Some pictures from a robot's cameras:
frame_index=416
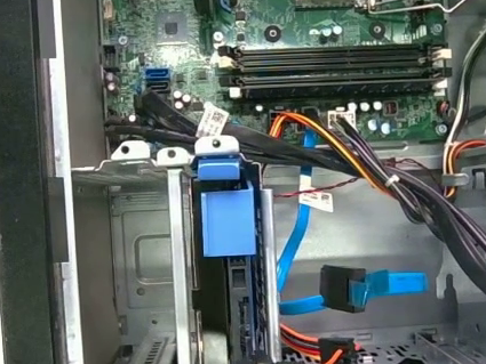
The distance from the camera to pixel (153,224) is 330 mm.
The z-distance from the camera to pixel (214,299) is 184 mm.
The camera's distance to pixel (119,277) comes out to 326 mm.
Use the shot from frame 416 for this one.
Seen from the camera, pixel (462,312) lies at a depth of 321 mm.
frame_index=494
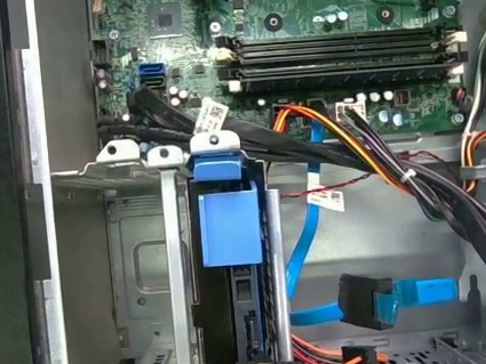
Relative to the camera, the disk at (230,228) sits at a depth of 160 mm.
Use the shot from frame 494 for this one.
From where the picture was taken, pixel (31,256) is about 145 mm away.
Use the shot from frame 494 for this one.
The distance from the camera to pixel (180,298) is 161 mm.
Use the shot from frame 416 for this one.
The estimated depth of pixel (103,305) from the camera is 280 mm.
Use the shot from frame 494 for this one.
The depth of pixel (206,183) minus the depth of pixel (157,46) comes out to -140 mm.
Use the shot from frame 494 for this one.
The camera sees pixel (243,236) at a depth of 160 mm.
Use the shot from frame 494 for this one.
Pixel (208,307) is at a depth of 163 mm.
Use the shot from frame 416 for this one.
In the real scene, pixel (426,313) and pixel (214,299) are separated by 224 mm, point to point.
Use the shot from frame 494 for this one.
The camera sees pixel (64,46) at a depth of 237 mm.
